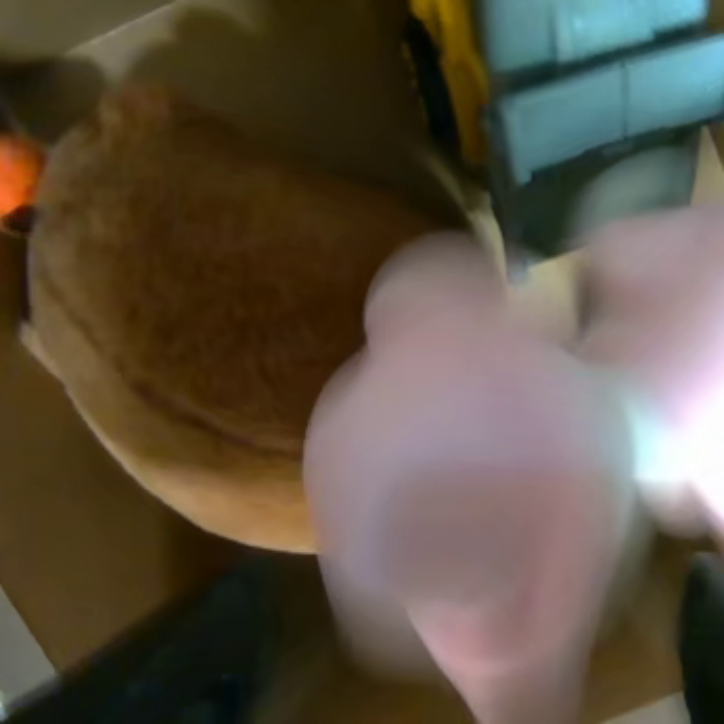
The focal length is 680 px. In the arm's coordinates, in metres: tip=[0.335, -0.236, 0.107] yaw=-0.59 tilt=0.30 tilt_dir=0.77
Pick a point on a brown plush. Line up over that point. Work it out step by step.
Brown plush: at (208, 250)
Going straight down, the gripper lands at: (433, 396)
Error right in the image ≈ -0.044 m
Error up in the image ≈ 0.045 m
Image right, in the arm's axes = (cos(yaw), sin(yaw)) = (cos(-0.59), sin(-0.59)) = (0.831, -0.556)
Image up, in the arm's axes = (-sin(yaw), cos(yaw)) = (0.556, 0.831)
Move = error right × image right + error up × image up = -0.044 × (0.831, -0.556) + 0.045 × (0.556, 0.831) = (-0.012, 0.062) m
Target = tip + move = (0.335, -0.236) + (-0.012, 0.062) = (0.323, -0.174) m
Length of the move = √((-0.012)² + 0.062²) = 0.063 m
Lined up to begin with (within 0.02 m)? 0.063 ≥ 0.02, so no
